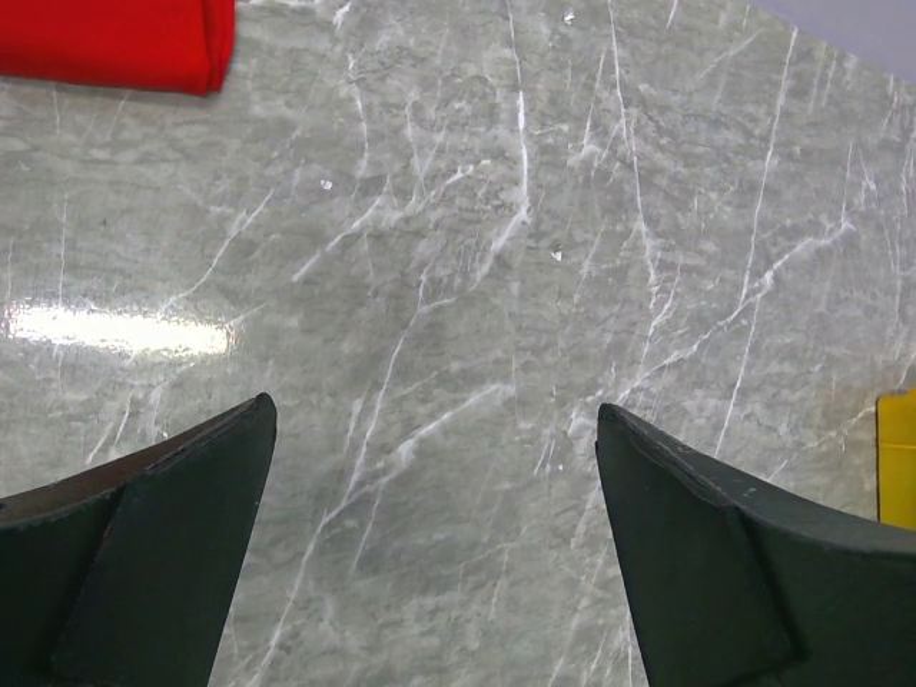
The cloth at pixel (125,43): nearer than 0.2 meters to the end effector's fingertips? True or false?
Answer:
false
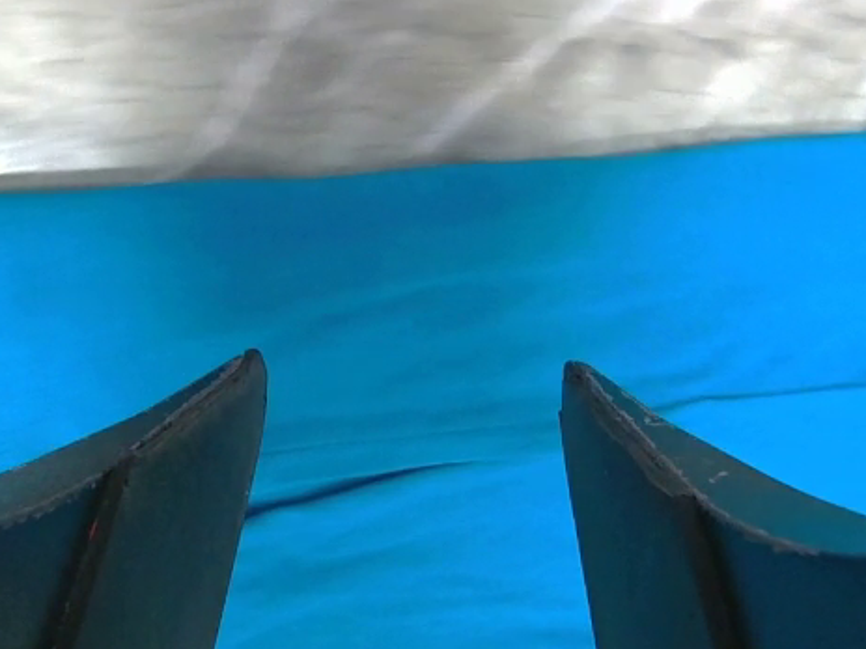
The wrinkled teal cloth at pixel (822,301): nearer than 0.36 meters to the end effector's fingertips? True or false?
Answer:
true
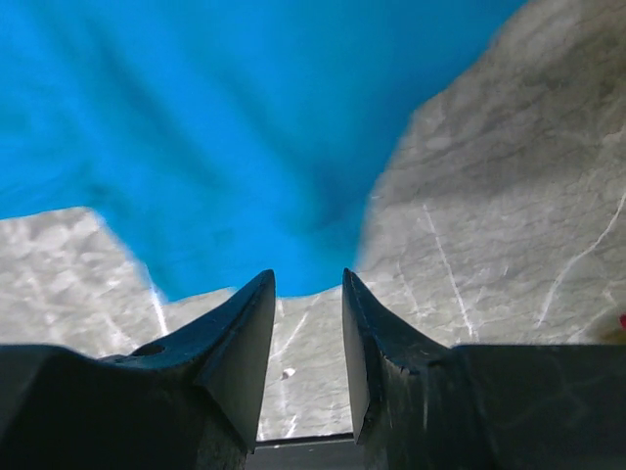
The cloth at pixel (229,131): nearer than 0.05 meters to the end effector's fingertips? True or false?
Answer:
false
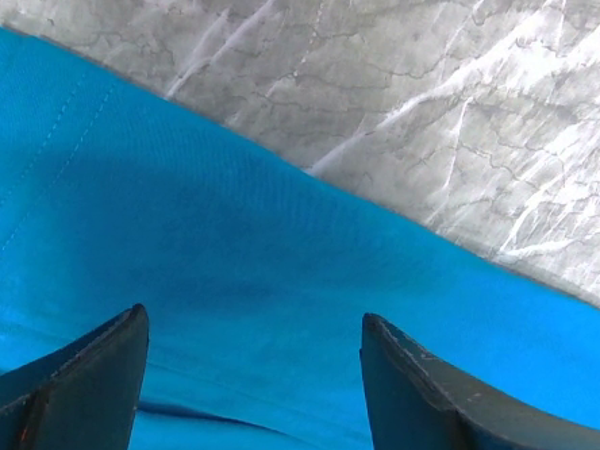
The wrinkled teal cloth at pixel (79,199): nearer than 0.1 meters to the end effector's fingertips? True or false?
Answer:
true
